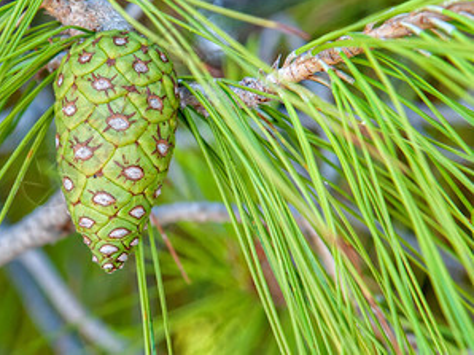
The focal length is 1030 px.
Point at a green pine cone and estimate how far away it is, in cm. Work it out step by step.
Position in the image: (115, 139)
Opposite edges: (108, 269), (118, 31)
Size in pixels = sqrt((118 - 108)^2 + (269 - 31)^2) = 238 px
True size ≈ 7.9 cm
Depth = focal length * true size / size in pixels = 1030 * 7.9 / 238 = 34.2 cm
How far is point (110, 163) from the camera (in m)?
0.337
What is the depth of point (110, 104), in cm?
33.6
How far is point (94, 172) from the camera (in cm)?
33.9
